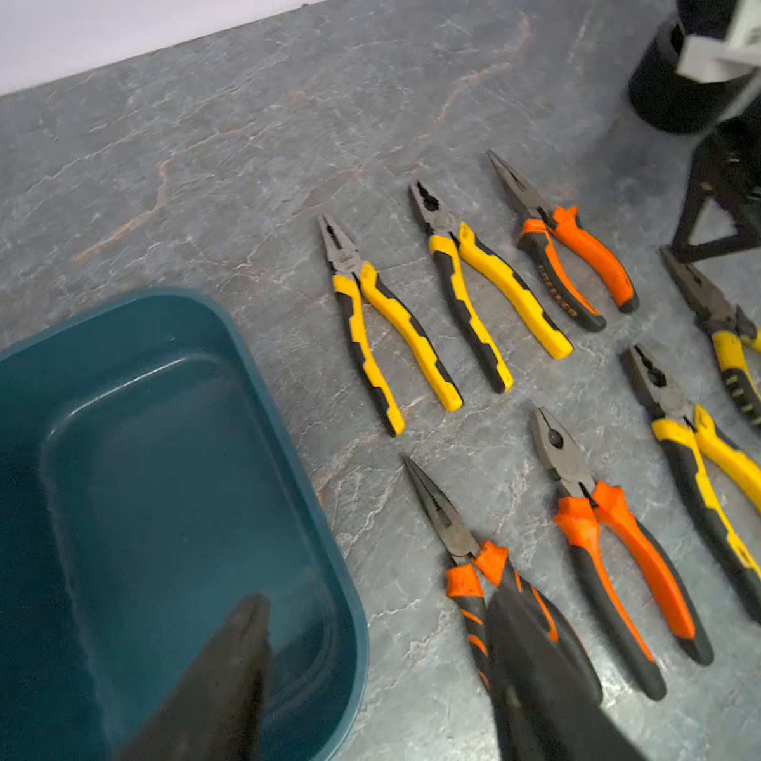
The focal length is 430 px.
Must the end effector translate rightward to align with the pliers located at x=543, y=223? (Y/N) Y
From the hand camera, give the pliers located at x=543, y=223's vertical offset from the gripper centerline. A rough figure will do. Looks like 36mm up.
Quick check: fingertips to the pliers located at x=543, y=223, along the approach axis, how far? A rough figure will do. Around 286mm to go.
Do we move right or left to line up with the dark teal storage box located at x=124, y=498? Hmm, left.
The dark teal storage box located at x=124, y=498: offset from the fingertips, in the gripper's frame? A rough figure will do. It's 155mm left, 100mm down and 147mm forward.
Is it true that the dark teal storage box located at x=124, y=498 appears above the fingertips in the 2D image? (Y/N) Y.
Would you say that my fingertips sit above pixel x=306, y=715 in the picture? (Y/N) Y.
